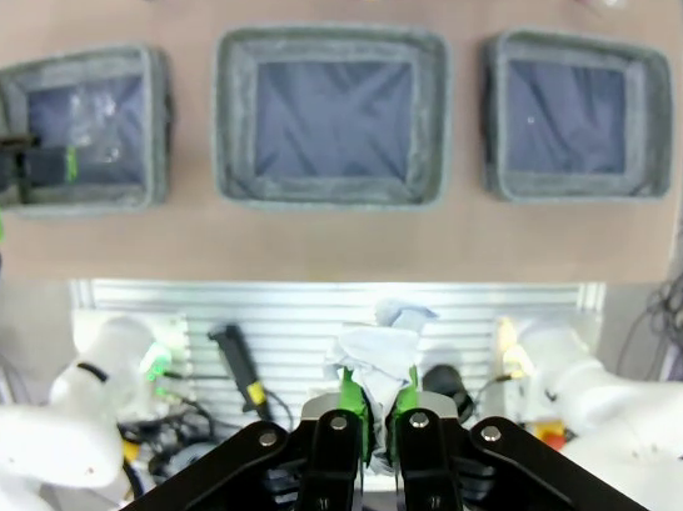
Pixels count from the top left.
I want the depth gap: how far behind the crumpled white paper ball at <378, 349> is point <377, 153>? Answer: 45.9 cm
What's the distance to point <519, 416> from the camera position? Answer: 84.2 cm
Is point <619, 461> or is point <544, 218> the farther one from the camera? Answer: Point <544, 218>
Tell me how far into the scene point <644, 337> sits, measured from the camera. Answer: 166.1 cm
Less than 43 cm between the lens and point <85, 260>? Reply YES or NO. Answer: NO
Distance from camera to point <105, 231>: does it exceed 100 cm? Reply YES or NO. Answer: NO
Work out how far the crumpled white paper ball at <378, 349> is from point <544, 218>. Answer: 57.4 cm
